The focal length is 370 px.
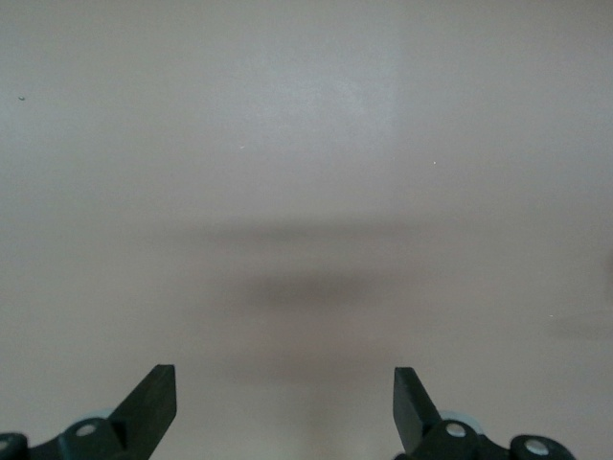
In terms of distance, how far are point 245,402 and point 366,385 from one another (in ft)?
0.666

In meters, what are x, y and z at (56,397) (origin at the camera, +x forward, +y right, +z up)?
(0.618, -0.424, -0.274)

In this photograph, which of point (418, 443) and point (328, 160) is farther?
point (328, 160)

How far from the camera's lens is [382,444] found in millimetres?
632

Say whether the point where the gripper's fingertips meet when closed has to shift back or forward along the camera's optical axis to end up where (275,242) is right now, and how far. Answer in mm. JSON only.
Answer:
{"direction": "forward", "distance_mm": 399}

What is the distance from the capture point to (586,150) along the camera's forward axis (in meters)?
0.533

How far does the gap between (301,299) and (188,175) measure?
0.829 feet

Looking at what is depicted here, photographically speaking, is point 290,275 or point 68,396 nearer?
point 290,275

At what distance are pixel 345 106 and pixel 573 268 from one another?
428 mm

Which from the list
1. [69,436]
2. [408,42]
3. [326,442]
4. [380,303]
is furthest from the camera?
[326,442]

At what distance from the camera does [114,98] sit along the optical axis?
0.523 metres

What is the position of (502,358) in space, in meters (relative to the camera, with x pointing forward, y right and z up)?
(0.598, 0.313, -0.203)

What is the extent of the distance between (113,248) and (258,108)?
0.307 m

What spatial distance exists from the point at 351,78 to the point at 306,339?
1.310ft

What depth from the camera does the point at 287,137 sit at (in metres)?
0.533

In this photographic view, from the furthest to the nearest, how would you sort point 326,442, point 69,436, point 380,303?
point 326,442, point 380,303, point 69,436

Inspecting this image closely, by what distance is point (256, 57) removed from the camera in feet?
1.679

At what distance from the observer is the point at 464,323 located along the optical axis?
0.587 metres

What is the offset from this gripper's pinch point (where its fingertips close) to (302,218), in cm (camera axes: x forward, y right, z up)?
(39.2, -0.1, 8.5)

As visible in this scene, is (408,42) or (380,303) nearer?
(408,42)

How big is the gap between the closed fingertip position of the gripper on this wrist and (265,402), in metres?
0.508

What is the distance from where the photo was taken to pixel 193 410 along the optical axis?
24.50 inches

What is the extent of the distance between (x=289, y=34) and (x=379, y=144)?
195 millimetres

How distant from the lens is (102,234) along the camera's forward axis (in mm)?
563

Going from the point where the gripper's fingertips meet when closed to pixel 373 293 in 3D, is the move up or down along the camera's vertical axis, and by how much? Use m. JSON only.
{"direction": "down", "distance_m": 0.030}

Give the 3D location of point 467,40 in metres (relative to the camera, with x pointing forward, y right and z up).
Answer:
(0.505, 0.217, 0.265)

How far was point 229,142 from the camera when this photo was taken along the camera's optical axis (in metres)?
0.534
